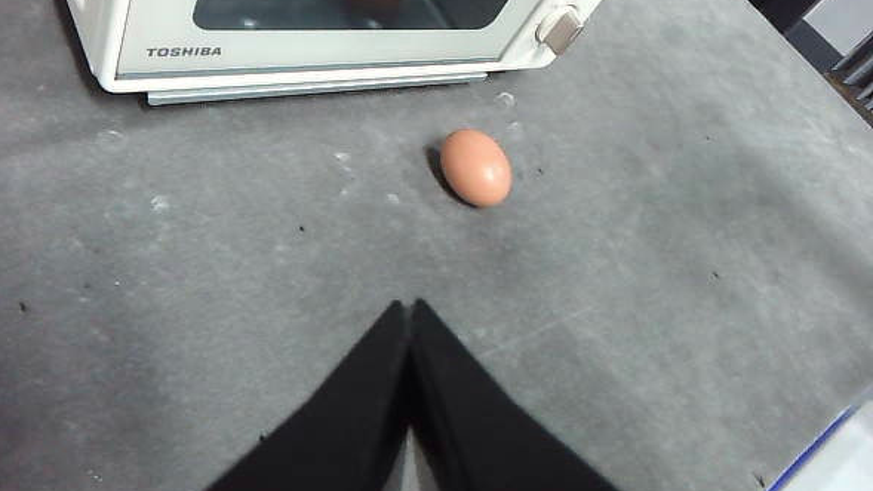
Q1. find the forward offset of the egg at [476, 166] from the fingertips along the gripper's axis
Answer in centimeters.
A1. roughly 32.3 cm

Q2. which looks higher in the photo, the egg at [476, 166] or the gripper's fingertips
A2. the egg at [476, 166]

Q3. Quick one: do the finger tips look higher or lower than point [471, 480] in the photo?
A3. higher

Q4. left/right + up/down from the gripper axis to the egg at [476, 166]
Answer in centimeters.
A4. 4.5 cm to the right; 9.7 cm down

